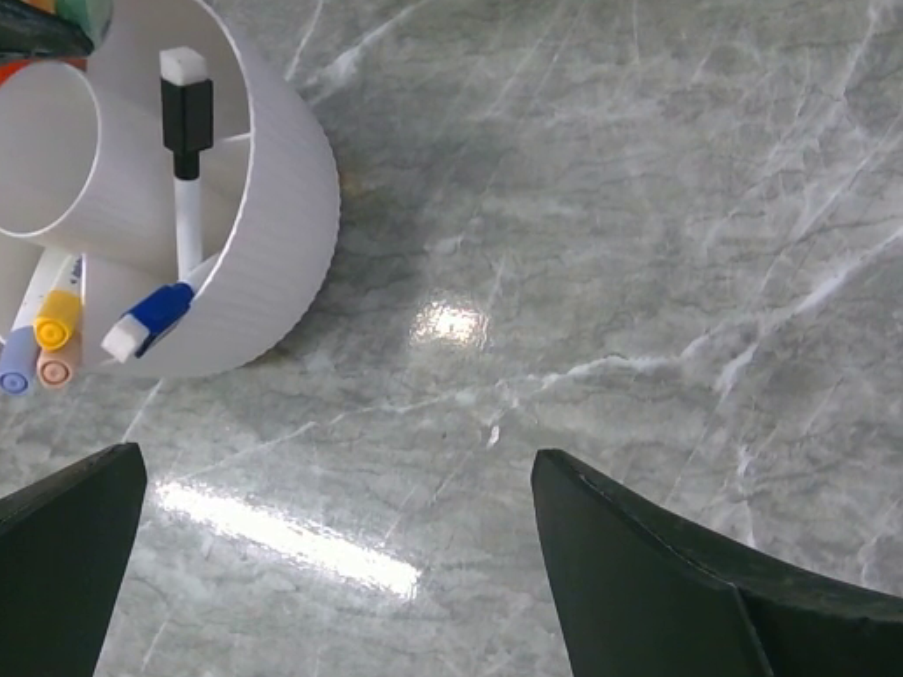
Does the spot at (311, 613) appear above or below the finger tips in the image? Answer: Below
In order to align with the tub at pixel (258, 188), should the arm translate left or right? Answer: Left
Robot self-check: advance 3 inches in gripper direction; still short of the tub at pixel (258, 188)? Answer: Yes
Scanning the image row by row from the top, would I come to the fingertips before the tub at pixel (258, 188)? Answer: No
